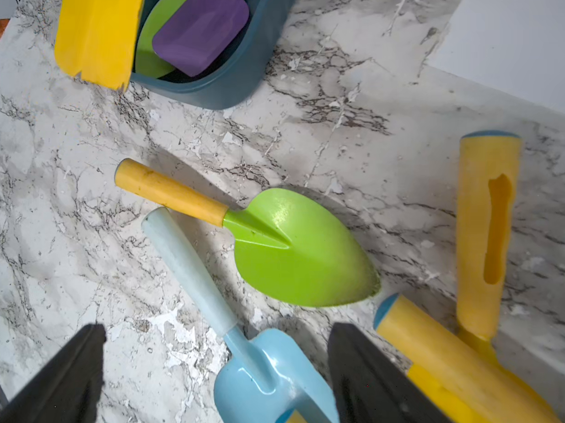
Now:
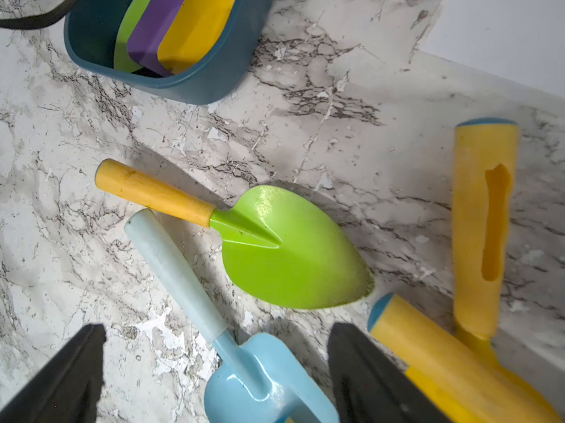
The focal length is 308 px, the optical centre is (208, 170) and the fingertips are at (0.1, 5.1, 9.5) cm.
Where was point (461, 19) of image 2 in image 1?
[469, 37]
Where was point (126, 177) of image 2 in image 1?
[144, 177]
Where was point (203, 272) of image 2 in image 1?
[215, 270]
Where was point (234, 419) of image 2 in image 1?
[242, 411]
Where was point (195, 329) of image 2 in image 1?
[206, 324]
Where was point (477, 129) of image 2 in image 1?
[481, 140]
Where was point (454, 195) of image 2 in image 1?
[459, 203]
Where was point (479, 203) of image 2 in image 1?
[482, 211]
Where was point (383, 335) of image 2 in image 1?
[388, 333]
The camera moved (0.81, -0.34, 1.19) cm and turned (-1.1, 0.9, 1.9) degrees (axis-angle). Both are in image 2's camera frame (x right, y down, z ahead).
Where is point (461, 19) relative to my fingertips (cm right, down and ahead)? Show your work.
Same point in image 1: (469, 37)
Lens distortion: small
Corrected for the turn = (469, 37) rotated by (1.1, -0.9, -1.9) degrees = (458, 23)
Parallax in y = 23 - 19 = 4 px, too small to triangulate
Depth ≈ 18.3 cm
Right of the camera ≈ 15.1 cm
Down from the camera ≈ -8.4 cm
Offset = (right, down, depth) - fingertips = (15.1, -8.4, 18.3) - (0.1, 5.1, 9.5) = (15.0, -13.5, 8.8) cm
Is that point where the fingertips would close? no
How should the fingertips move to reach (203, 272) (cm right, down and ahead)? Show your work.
Same point in image 1: (215, 270)
Lens distortion: small
Corrected for the turn = (215, 270) rotated by (1.1, -0.9, -1.9) degrees = (213, 263)
Parallax in x = 213 - 203 = 10 px
Pixels from centre = 213 - 208 = 5 px
Depth = (focal length * move right - pixels from centre * move ahead) / parallax = (308 * 0.81 - 5 * 1.19) / 10 = (249.48 - 5.95) / 10 = 243.53 / 10 = 24.4 cm
Right of the camera ≈ -0.4 cm
Down from the camera ≈ 7.5 cm
Offset = (right, down, depth) - fingertips = (-0.4, 7.5, 24.4) - (0.1, 5.1, 9.5) = (-0.5, 2.4, 14.9) cm
Is that point where the fingertips would close? no
